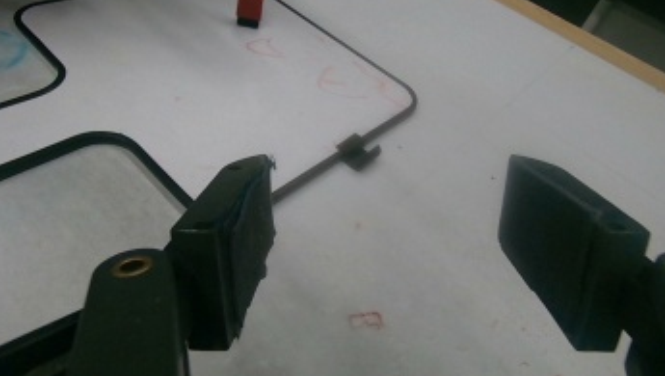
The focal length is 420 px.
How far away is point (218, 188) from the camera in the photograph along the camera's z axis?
85 millimetres

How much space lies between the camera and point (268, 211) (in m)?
0.10

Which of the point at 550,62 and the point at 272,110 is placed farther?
the point at 550,62

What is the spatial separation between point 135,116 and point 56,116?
0.03 metres

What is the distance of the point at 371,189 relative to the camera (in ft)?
0.70

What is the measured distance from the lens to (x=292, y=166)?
0.21m

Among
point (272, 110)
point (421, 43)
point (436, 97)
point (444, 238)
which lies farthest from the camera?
point (421, 43)

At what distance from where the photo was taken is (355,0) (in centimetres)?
34.6

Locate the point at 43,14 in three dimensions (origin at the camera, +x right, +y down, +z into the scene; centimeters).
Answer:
(-17.4, -10.5, 25.6)

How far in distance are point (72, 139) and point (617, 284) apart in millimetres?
215

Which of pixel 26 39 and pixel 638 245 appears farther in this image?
pixel 26 39

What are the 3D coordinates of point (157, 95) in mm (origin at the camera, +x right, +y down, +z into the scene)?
(-94, -50, 228)

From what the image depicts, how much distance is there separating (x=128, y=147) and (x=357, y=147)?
4.45 inches

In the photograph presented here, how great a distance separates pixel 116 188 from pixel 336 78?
0.14 m

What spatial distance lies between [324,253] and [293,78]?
0.400 feet

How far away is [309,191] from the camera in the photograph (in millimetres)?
206

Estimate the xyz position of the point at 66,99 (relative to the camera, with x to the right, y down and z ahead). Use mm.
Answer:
(-133, -45, 214)

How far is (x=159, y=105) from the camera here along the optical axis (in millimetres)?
223

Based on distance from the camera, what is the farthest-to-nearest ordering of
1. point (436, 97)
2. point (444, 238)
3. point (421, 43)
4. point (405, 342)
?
point (421, 43), point (436, 97), point (444, 238), point (405, 342)

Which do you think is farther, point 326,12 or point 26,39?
point 326,12

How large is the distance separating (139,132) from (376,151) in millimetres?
120

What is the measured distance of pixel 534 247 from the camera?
0.09 m

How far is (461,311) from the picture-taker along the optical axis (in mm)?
179
